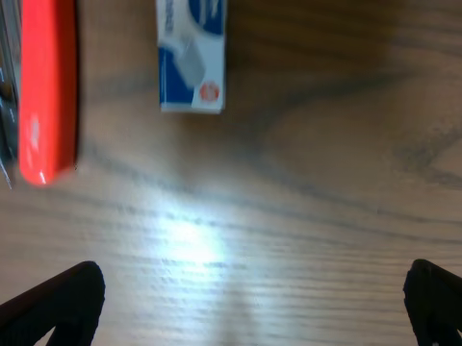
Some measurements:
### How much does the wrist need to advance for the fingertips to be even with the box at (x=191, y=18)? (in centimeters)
Close to 8.1 cm.

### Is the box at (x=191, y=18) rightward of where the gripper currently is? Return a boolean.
False

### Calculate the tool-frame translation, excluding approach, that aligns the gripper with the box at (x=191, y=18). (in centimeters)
Shift 2.7 cm to the left and 7.6 cm up.

